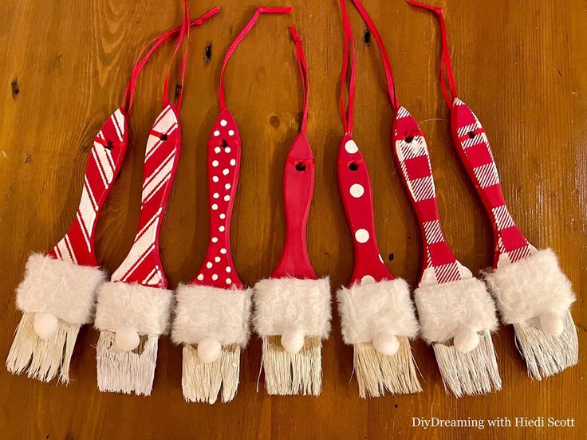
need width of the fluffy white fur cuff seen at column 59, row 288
5.0 cm.
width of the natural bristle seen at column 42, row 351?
4.6 cm.
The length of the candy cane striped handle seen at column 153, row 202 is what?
12.9 cm.
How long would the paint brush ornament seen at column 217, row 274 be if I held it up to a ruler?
26.3 cm.
